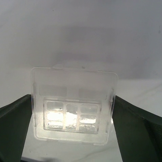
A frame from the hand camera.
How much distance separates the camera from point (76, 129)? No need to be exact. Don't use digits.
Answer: fourteen centimetres
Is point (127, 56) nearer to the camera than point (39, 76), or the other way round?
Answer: point (39, 76)
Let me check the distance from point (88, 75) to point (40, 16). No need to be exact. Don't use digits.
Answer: eleven centimetres
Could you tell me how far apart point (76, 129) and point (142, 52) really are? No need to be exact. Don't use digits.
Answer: twelve centimetres
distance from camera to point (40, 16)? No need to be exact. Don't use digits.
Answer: seventeen centimetres
